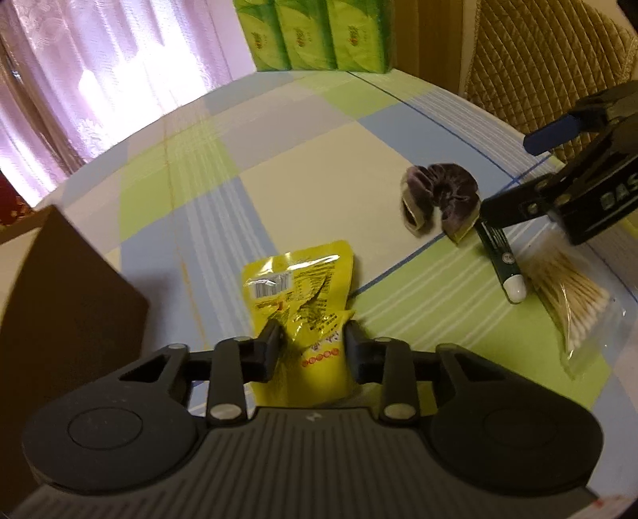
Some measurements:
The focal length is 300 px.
Seen from the camera, the spot at pixel (440, 364) lies at a depth of 8.4 cm.
From the look of it, the spot at pixel (227, 234) is 24.2 cm from the camera.
The straight-line distance between the spot at pixel (227, 234) and the spot at pixel (440, 364) is 20.1 cm.
The spot at pixel (343, 216) is at a depth of 23.4 cm.
Straight-line distance, the spot at pixel (107, 61) to the spot at pixel (408, 389): 141.9 cm.
Of the spot at pixel (141, 201) and the spot at pixel (408, 389), the shallower in depth is the spot at pixel (408, 389).
